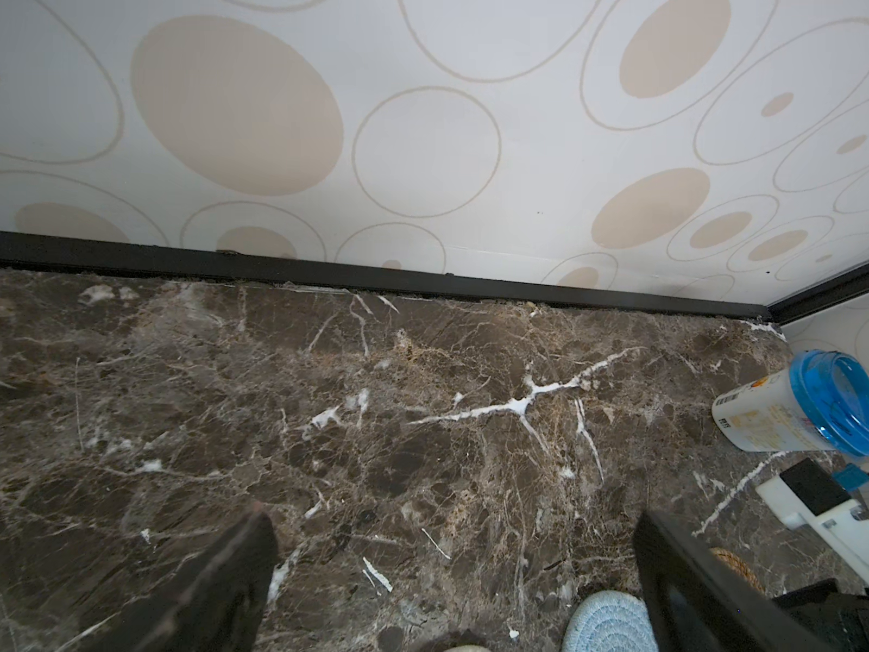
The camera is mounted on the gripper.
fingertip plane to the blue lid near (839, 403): 0.197 m.
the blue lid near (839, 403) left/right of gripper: Right.
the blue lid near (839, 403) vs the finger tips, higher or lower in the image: Higher.
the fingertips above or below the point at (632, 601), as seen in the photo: Above.
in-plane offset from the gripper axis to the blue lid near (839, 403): Right by 0.341 m / down by 0.116 m.
